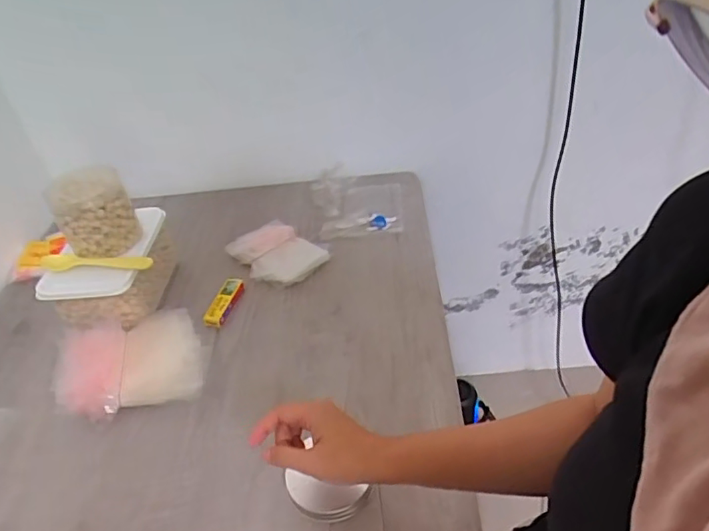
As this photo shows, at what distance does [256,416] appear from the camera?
62.2 centimetres

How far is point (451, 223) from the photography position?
47.06 inches

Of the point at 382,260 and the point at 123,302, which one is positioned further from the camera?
the point at 382,260

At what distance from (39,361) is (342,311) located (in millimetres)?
425

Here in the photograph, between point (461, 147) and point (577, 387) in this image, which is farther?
point (577, 387)

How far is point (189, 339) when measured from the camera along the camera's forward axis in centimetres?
68.8

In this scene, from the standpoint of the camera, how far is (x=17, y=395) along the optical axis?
696 millimetres

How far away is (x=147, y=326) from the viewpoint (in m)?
0.713

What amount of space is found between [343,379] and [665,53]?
81.9 centimetres

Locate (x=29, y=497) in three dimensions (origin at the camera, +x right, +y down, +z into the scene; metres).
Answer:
(-0.347, 0.248, 0.566)

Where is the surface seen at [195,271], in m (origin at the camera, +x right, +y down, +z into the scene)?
(-0.245, 0.010, 0.813)

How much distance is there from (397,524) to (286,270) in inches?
16.56

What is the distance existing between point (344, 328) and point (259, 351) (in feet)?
0.389

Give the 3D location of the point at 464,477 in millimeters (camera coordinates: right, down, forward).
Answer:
(92, 176, 440)

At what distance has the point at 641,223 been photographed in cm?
119.2

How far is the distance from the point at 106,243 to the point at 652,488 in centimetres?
70.1

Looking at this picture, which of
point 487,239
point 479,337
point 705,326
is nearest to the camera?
point 705,326

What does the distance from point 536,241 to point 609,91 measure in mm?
367

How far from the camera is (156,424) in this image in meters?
0.623

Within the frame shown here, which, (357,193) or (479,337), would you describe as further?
(479,337)

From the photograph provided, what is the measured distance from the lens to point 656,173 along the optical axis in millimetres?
1125

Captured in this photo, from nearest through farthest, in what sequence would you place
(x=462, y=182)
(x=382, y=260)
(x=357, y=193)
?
(x=382, y=260)
(x=357, y=193)
(x=462, y=182)

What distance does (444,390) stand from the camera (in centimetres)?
61.6
